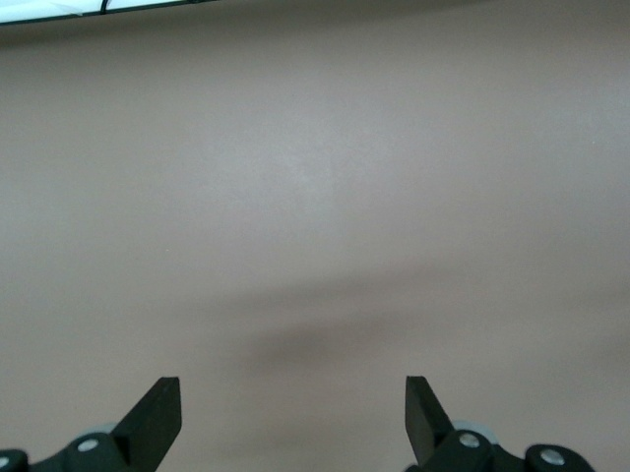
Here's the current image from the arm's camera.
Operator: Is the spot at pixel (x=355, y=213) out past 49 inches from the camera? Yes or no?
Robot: no
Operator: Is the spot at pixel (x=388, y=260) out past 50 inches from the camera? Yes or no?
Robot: no
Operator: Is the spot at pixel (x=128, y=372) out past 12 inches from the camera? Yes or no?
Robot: yes
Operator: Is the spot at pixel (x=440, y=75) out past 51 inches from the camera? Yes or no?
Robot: no
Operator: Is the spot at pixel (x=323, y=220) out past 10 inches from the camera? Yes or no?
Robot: yes
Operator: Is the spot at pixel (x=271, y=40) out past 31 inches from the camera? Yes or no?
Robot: no
